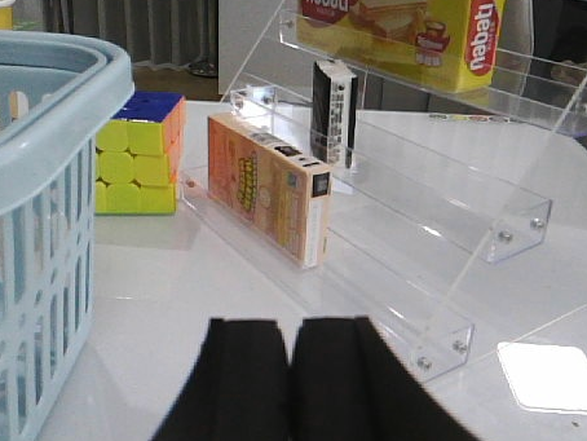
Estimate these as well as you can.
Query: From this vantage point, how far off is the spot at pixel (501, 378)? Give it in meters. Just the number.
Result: 0.408
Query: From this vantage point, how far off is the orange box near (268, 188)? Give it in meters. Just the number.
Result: 0.509
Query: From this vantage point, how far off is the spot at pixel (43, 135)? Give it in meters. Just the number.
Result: 0.226
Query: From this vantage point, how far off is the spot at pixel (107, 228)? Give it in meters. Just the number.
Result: 0.551
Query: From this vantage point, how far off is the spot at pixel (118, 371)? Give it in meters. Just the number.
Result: 0.391
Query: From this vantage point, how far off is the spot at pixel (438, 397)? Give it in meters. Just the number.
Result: 0.389
